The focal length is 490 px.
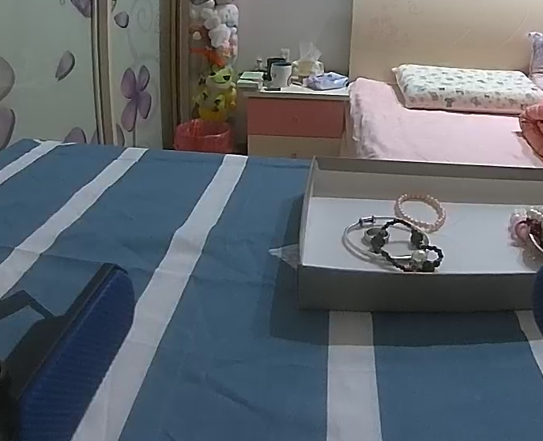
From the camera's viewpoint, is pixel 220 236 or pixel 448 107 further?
pixel 448 107

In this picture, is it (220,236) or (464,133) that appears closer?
(220,236)

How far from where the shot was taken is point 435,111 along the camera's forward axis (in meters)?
1.822

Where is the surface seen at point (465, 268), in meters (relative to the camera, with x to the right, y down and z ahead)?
(0.150, 0.041, 0.359)

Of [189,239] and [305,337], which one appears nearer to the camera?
[305,337]

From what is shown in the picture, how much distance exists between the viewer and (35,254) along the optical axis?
36.7 centimetres

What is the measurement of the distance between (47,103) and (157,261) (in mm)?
1112

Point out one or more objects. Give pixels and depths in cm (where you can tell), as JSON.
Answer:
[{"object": "silver bangle", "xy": [401, 245]}, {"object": "shallow grey tray", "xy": [488, 296], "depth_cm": 30.1}, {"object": "pink bead bracelet", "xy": [420, 209]}]

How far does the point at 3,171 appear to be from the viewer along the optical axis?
51.5 cm

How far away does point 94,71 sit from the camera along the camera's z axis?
153.4 centimetres

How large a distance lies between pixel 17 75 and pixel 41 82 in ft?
0.400

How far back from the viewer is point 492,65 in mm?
2129

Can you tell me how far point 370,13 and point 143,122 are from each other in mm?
1162

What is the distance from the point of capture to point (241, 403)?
0.250 m

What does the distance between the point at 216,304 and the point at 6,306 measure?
151 millimetres

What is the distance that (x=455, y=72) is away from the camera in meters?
2.064

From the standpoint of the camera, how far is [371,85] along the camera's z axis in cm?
217.0

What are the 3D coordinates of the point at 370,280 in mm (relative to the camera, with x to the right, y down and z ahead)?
(62, 39, 304)
